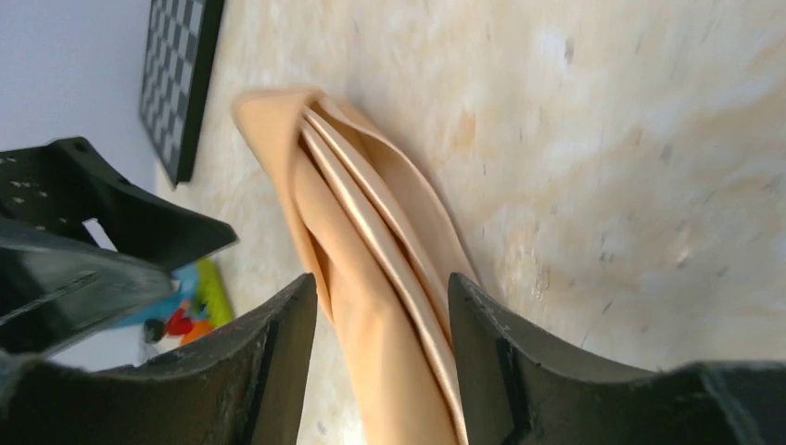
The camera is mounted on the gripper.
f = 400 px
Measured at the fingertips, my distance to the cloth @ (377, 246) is 36 mm.
